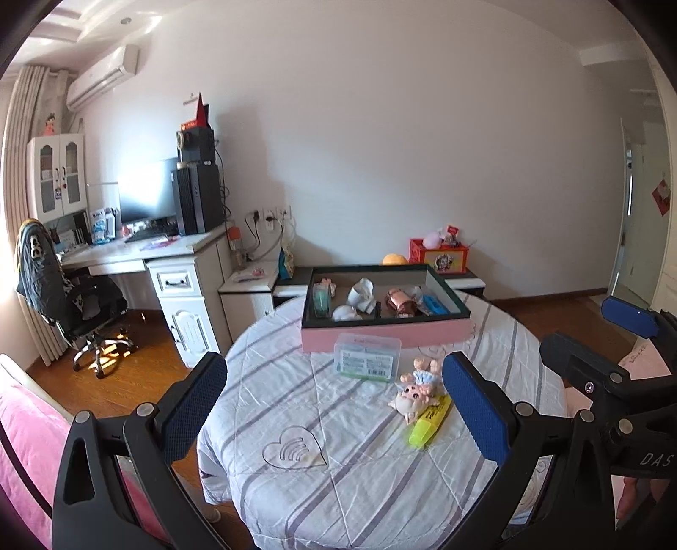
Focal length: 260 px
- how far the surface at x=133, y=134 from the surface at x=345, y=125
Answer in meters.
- 1.561 m.
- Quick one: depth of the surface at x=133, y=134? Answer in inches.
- 50.3 in.
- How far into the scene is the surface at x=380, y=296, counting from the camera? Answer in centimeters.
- 57.2 cm.
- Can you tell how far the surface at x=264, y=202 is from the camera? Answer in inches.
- 59.6 in.
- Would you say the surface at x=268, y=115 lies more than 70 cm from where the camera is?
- Yes.
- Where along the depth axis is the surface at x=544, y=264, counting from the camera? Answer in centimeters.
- 168.5 cm.
